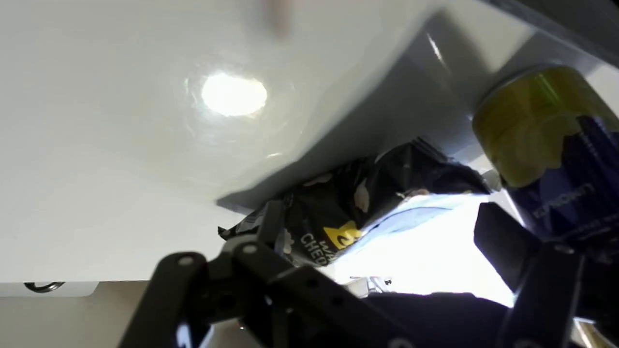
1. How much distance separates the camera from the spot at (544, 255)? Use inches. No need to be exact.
approximately 4 in
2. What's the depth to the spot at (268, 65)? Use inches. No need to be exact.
approximately 6 in
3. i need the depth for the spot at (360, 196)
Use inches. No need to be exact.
approximately 8 in
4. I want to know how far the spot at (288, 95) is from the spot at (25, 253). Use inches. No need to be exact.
approximately 10 in
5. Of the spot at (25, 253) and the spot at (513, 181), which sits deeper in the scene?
the spot at (25, 253)
